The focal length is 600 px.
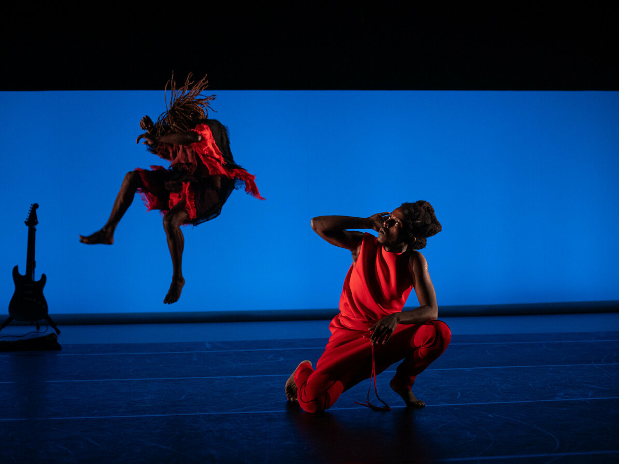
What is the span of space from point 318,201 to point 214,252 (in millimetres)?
1137

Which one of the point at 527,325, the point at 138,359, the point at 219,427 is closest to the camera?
the point at 219,427

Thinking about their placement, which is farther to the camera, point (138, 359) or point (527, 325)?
point (527, 325)

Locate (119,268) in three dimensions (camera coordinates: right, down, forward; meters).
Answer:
(-1.84, 0.36, 5.82)

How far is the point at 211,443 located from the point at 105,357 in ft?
6.99

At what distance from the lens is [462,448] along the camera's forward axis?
7.21 feet

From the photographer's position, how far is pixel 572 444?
2.24 metres

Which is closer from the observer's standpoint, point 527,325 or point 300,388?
point 300,388

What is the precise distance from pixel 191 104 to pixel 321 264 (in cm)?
365

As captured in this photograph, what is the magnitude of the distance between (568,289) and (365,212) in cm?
228

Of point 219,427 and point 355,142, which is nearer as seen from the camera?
point 219,427

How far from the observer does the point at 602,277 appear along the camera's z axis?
6242 mm

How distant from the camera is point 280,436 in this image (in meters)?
2.34

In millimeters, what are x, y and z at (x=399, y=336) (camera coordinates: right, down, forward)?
(396, 459, 2638)

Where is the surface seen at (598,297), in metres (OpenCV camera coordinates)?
(2.99, 0.68, 6.26)

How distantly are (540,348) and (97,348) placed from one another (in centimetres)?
323

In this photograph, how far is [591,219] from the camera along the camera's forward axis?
6189mm

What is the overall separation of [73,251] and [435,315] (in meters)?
4.30

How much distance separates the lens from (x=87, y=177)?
18.9ft

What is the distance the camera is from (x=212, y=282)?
5.91 meters

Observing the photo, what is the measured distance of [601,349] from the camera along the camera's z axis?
423cm

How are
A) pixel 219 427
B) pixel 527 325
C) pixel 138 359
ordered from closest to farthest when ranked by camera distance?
pixel 219 427
pixel 138 359
pixel 527 325

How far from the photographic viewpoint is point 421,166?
604 cm
